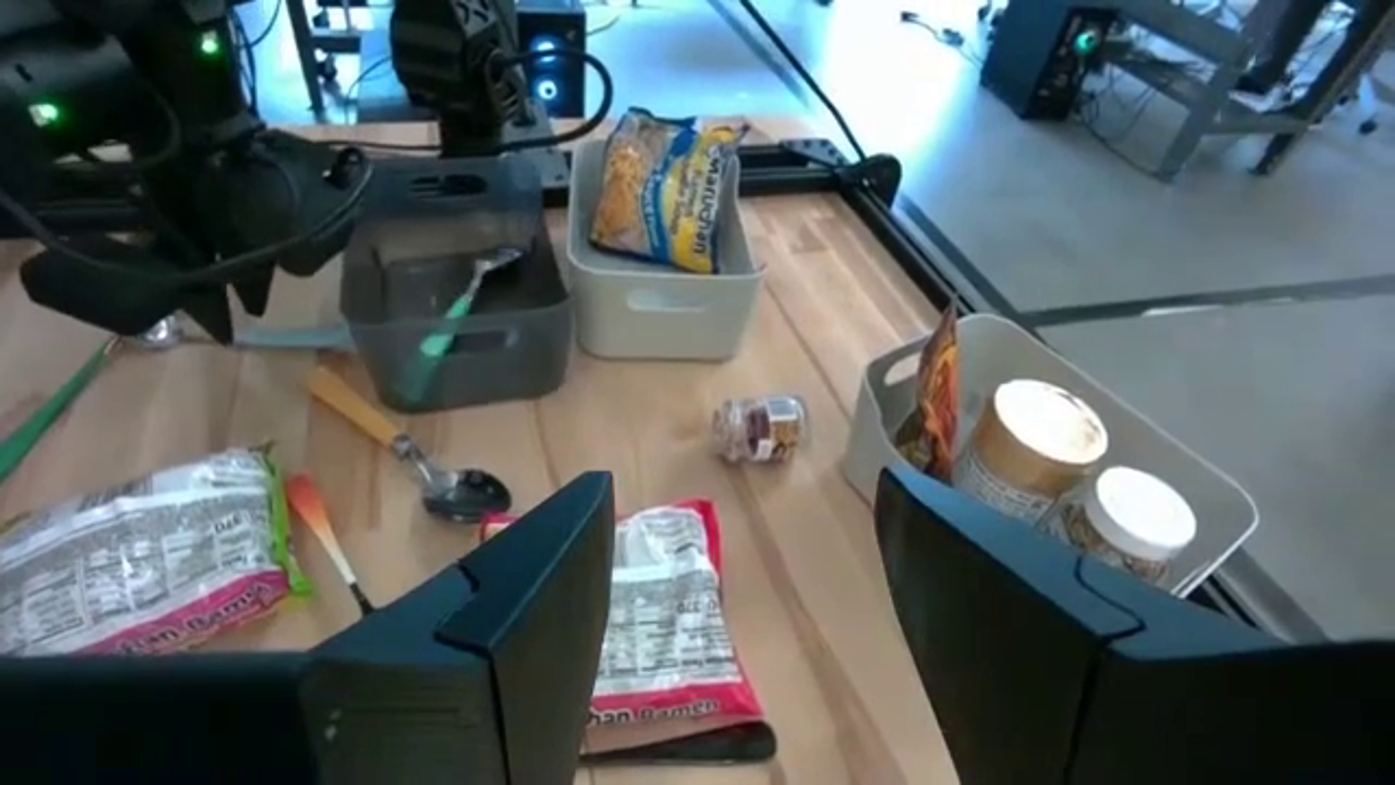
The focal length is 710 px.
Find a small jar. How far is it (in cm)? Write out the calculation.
Pixel: (757, 424)
Edge pixels: (713, 428), (807, 428)
Span in pixels = 807 - 713 = 94 px
Physical span: about 5.9 cm
Distance = focal length * physical span / span in pixels = 710 * 5.9 / 94 = 44.6 cm
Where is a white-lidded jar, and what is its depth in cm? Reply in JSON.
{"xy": [1038, 443], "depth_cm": 34.5}
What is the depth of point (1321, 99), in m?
2.87
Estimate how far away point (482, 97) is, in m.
0.56
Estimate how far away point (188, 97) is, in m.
0.34
